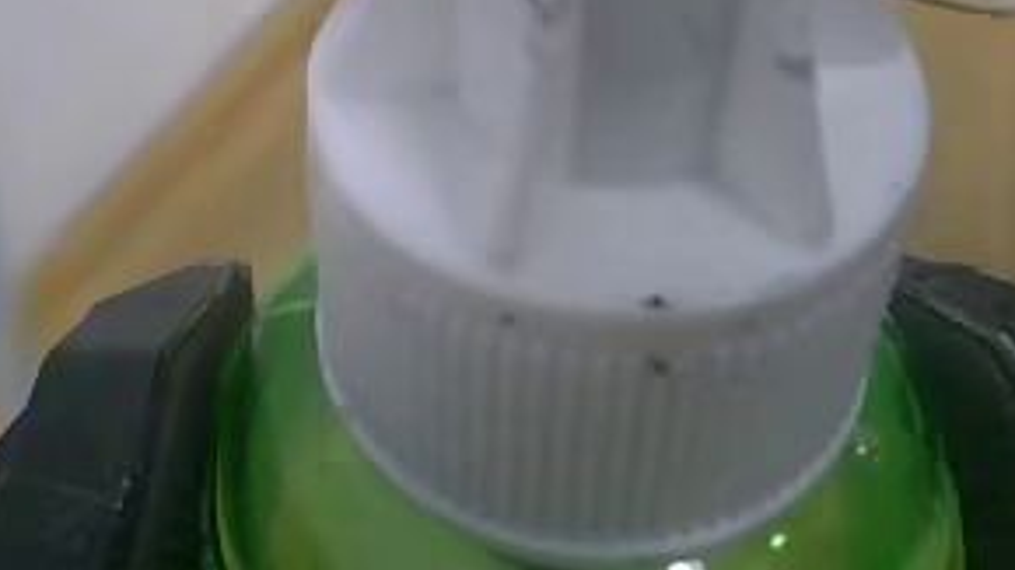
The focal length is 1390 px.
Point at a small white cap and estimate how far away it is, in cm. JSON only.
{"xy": [621, 103], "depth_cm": 5.7}
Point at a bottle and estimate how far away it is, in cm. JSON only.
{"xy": [582, 564], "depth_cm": 6.3}
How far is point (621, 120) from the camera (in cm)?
5.7
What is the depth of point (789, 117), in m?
0.057
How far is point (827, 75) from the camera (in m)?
0.060
